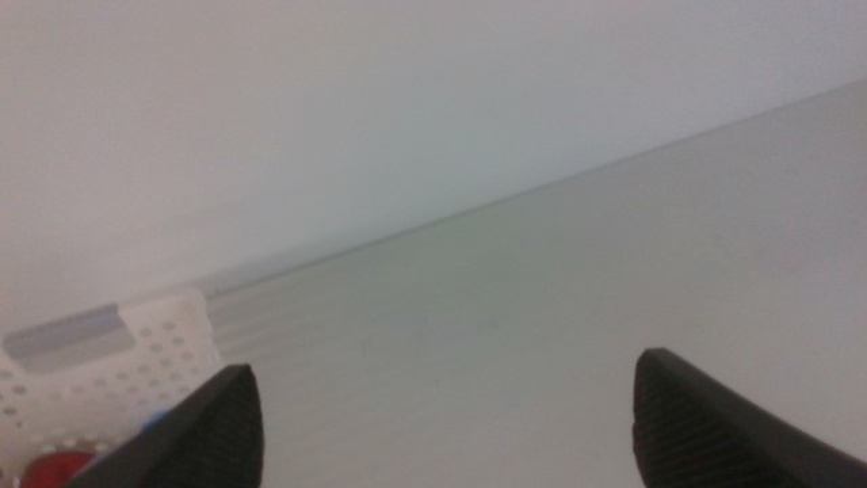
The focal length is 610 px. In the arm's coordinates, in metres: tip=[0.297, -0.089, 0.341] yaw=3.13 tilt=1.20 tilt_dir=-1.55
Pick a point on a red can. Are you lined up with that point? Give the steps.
Red can: pixel (54, 466)
Spot straight below the gripper: below the picture
Gap right in the picture ≈ -0.294 m
Gap up in the picture ≈ 0.147 m
Picture right, in the arm's axes = (cos(yaw), sin(yaw)) = (cos(3.13), sin(3.13)) = (-1.000, 0.012)
Picture up, in the arm's axes = (-sin(yaw), cos(yaw)) = (-0.012, -1.000)
Move = gap right × picture right + gap up × picture up = -0.294 × (-1.000, 0.012) + 0.147 × (-0.012, -1.000) = (0.292, -0.151) m
Goal = tip + move = (0.297, -0.089) + (0.292, -0.151) = (0.589, -0.240) m
Distance to move = √(0.292² + (-0.151)²) = 0.329 m
Lined up (within 0.02 m)? 0.329 ≥ 0.02, so no
